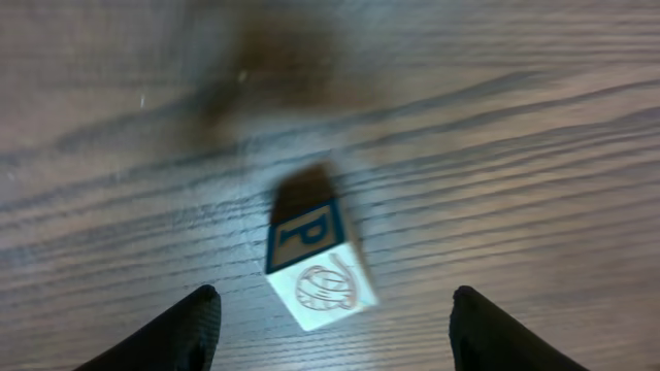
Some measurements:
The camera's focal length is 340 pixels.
the point at [469, 121] further than 17cm from cam
No.
Could you work out the distance between the point at [416, 36] and the point at [307, 111]? Give it in cm. Round it.
About 4cm apart.
Check: the point at [416, 36] nearer than 20cm to camera?
Yes.
Give me the depth of the point at [307, 111]. Give it in cm. Round it.
Close to 11cm.
